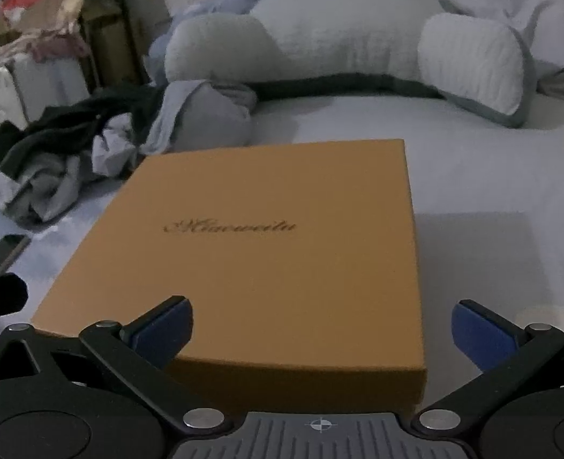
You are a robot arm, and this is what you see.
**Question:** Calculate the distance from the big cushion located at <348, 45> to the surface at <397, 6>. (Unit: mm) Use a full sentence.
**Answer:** A string stretched from the big cushion located at <348, 45> to the surface at <397, 6> would measure 131 mm.

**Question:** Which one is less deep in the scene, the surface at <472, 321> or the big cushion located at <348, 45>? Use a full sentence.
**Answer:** Checking the surface at <472, 321> against the big cushion located at <348, 45>, the one with less depth is the surface at <472, 321>.

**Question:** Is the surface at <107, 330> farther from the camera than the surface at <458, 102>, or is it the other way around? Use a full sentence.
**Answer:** Between the surface at <107, 330> and the surface at <458, 102>, the greater distance from the camera belongs to the surface at <458, 102>.

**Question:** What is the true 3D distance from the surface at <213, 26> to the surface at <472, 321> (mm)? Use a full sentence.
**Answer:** The surface at <213, 26> and the surface at <472, 321> sit about 761 mm from each other.

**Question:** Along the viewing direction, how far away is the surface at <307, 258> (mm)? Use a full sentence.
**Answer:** By my estimate, the surface at <307, 258> is 272 mm from the camera.

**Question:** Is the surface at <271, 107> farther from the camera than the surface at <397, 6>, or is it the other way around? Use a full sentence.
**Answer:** In this photo, of the surface at <271, 107> and the surface at <397, 6>, the more distant one is the surface at <271, 107>.

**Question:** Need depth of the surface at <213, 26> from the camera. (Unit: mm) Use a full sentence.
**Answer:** The distance from the camera to the surface at <213, 26> is 710 mm.

